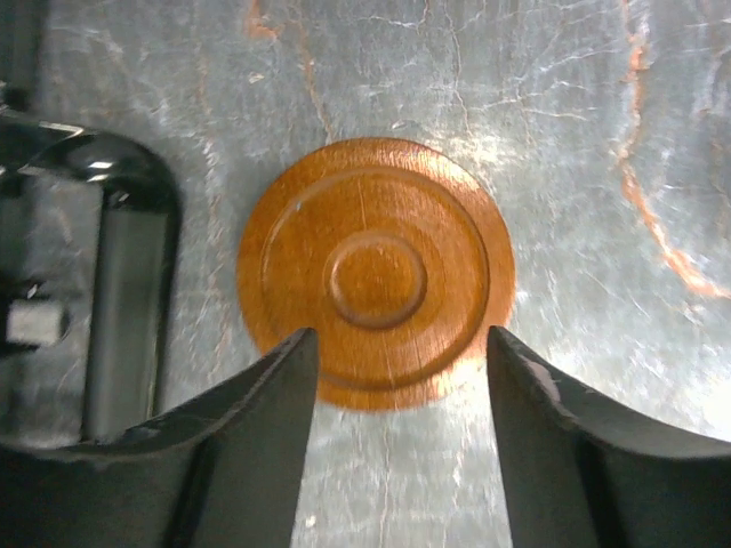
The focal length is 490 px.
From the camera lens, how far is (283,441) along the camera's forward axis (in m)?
0.11

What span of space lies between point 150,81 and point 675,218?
0.716ft

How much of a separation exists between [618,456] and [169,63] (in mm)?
199

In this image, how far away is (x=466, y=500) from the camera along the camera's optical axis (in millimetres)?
222

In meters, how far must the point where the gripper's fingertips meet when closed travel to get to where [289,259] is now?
0.07

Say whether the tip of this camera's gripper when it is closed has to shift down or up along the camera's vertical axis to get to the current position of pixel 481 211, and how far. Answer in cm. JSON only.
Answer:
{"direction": "up", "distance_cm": 4.4}

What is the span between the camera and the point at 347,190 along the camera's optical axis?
0.625 ft

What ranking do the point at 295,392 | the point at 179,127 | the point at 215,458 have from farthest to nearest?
the point at 179,127 → the point at 295,392 → the point at 215,458

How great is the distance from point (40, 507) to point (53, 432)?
211mm

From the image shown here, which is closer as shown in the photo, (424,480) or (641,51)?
(641,51)

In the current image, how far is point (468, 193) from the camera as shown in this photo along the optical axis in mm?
191

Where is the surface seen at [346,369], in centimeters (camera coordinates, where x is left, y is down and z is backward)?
(0.7, 3.9, -20.3)

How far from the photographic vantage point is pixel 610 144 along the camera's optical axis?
19.3cm

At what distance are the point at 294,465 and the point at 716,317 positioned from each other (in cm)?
19.4

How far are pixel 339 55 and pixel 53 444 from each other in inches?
7.92

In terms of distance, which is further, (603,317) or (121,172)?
(603,317)

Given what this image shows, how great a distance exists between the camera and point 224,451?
7.3 cm

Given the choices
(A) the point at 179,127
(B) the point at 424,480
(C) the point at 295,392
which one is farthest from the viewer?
(B) the point at 424,480

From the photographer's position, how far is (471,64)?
19.0cm

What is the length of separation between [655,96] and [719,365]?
122 millimetres

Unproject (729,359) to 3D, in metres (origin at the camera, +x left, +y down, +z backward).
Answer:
(-0.164, 0.038, -0.207)

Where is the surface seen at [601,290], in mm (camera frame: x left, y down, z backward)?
(-101, 7, -204)

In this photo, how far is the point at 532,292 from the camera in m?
0.20

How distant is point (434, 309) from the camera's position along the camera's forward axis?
0.652ft

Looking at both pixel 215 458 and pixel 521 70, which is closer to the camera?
pixel 215 458

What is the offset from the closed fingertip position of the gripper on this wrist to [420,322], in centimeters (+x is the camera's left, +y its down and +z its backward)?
(-1.2, 0.1, -5.1)

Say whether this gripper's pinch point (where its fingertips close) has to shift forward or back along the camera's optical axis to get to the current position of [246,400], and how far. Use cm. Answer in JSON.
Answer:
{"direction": "back", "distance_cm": 5.7}
